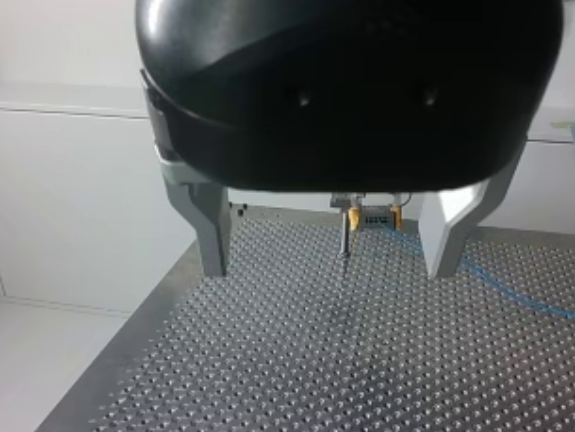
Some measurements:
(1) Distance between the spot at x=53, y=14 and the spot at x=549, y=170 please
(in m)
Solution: 1.47
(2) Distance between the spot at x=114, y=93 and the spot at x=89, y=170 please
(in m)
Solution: 0.25
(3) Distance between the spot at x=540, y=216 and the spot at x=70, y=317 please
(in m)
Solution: 1.52
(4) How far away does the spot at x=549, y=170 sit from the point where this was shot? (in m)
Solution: 1.43
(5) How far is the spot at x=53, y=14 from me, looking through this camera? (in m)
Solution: 1.75
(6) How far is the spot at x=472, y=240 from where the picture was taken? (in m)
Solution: 0.96
